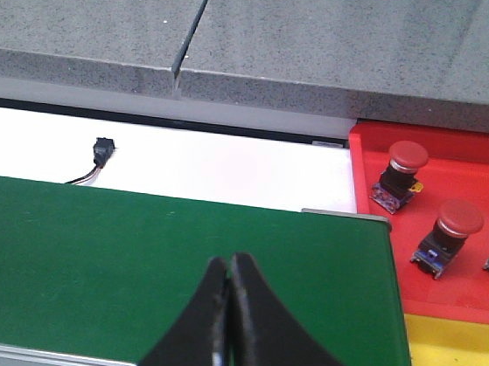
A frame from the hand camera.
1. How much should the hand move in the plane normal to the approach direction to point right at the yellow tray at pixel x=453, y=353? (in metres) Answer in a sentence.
It's 0.188 metres right and 0.202 metres down in the gripper's frame.
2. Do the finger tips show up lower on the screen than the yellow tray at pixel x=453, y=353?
No.
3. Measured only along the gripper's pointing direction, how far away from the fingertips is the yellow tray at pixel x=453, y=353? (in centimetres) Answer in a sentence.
The gripper's remaining advance to be level with the yellow tray at pixel x=453, y=353 is 19.5 centimetres.
